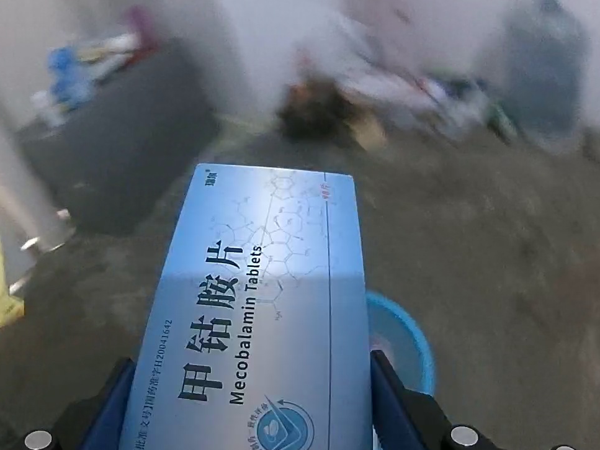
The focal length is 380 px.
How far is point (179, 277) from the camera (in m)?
0.11
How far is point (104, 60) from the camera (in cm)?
88.5
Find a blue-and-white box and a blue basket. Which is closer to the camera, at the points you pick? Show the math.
Blue-and-white box: at (252, 389), depth ~ 9.3 cm
Blue basket: at (393, 330), depth ~ 43.3 cm
Compare the depths: 9.3 < 43.3
Closer to the camera: blue-and-white box
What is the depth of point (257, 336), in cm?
10.2
